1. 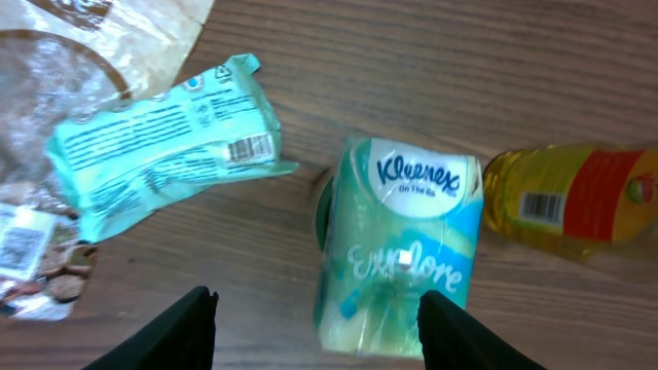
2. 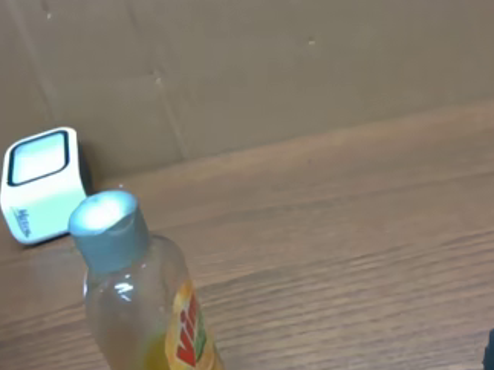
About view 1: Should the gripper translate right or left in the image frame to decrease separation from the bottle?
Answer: Right.
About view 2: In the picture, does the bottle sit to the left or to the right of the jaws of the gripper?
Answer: Left.
